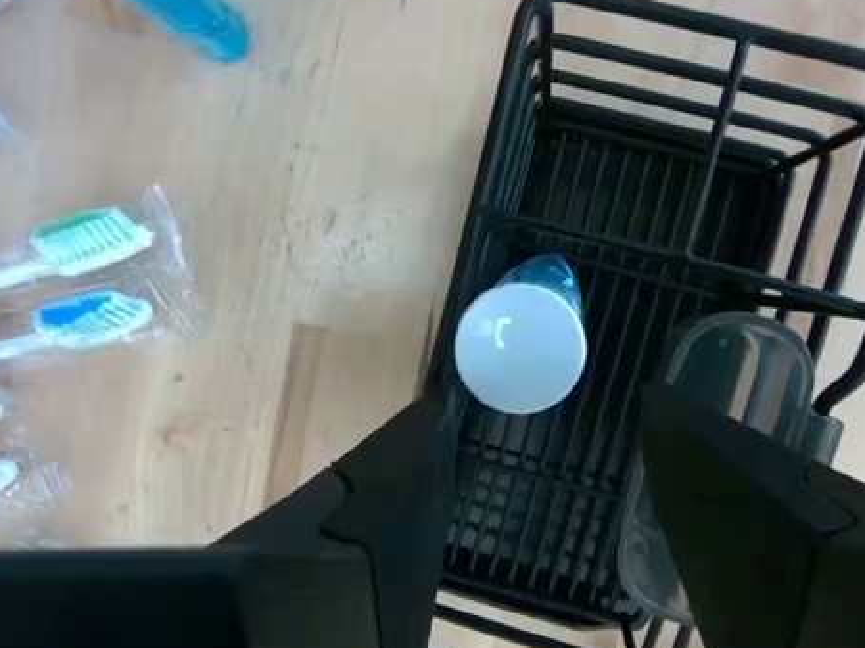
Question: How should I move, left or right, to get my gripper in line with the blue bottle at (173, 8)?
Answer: left

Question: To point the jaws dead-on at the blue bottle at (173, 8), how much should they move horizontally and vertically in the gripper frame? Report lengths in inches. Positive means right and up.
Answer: -3.7, 2.9

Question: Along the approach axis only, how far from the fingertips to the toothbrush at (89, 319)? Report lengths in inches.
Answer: 3.5

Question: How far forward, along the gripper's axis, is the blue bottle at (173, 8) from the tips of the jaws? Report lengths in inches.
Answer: 3.2

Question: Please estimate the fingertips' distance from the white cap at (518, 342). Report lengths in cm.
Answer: 1.6

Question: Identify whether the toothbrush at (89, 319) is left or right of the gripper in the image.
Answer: left

